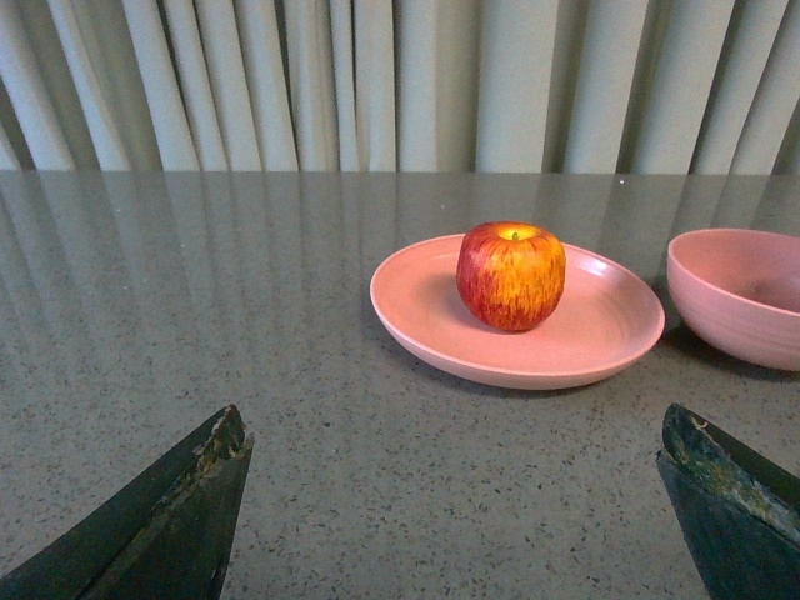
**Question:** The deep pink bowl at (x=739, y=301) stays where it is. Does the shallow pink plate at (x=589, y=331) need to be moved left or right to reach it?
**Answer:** right

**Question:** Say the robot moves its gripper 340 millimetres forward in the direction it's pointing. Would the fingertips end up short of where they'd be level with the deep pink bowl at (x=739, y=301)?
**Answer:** no

